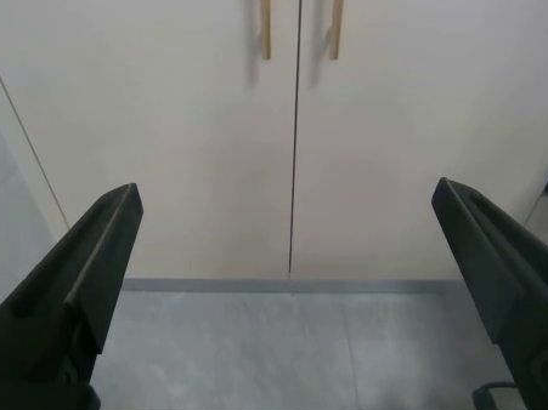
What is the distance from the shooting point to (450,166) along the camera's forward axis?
2.006 feet

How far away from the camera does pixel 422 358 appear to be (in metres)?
0.775

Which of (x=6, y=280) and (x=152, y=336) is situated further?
(x=152, y=336)

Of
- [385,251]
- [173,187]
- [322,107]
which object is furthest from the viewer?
[385,251]

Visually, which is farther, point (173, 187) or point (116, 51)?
point (173, 187)

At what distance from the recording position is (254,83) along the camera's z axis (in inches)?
20.60

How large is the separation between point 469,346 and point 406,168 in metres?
0.429

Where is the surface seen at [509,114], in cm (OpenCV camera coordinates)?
(32.3, -12.4, 55.3)

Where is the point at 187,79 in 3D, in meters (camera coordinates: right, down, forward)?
(-0.114, -0.165, 0.520)

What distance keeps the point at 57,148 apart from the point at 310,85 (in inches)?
15.20

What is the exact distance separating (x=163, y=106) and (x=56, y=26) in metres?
0.156

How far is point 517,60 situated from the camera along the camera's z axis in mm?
504

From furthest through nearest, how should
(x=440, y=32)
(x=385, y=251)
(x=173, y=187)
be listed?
(x=385, y=251), (x=173, y=187), (x=440, y=32)

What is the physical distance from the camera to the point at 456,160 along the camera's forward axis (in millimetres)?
605

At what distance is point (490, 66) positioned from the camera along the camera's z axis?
50.8cm

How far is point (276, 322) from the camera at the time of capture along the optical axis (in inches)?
32.83

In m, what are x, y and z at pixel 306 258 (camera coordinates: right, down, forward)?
(0.061, 0.102, 0.752)

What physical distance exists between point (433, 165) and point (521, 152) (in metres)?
0.126

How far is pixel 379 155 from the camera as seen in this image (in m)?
0.598

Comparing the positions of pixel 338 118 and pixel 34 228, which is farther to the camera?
pixel 34 228

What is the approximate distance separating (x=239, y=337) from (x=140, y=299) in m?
0.244

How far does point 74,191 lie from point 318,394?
559 mm

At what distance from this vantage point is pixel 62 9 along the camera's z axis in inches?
18.20
